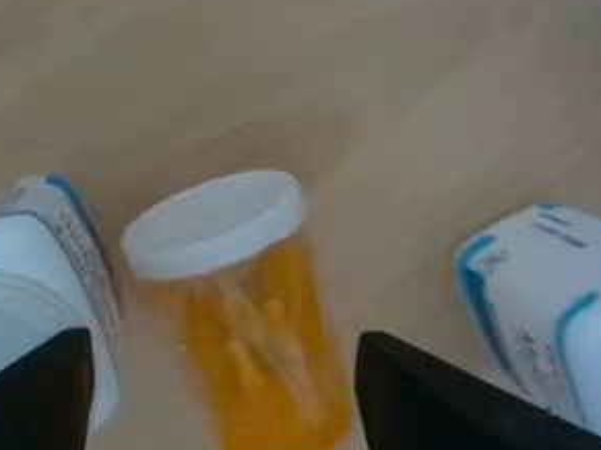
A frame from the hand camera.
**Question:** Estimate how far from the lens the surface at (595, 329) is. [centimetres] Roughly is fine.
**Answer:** Roughly 15 centimeters.

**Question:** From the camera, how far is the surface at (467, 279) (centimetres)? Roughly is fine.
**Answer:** Looks like 20 centimeters.

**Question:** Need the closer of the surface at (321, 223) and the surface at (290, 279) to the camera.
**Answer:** Pretty sure it's the surface at (290, 279).

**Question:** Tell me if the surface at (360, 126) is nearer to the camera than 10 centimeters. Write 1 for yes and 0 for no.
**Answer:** 0

